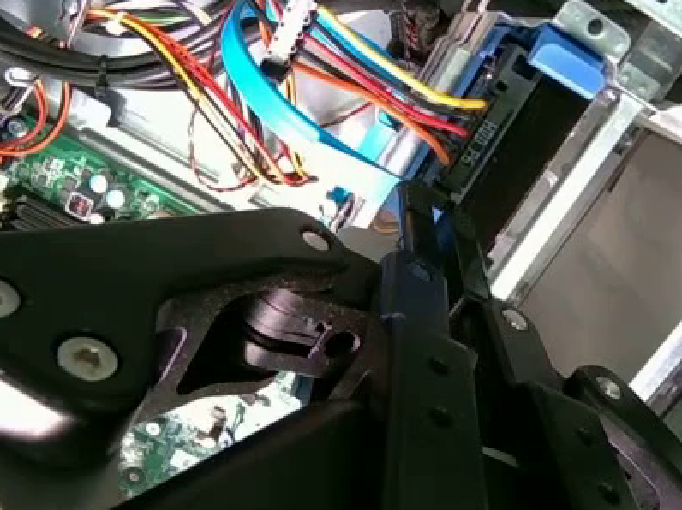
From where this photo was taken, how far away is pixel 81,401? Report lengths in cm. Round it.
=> 7 centimetres.
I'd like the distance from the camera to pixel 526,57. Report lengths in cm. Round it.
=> 15 centimetres.
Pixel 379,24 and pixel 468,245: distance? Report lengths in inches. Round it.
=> 7 inches.
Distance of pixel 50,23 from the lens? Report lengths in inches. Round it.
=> 10 inches.
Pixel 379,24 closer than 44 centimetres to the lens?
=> Yes.
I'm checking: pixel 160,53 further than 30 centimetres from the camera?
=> No.
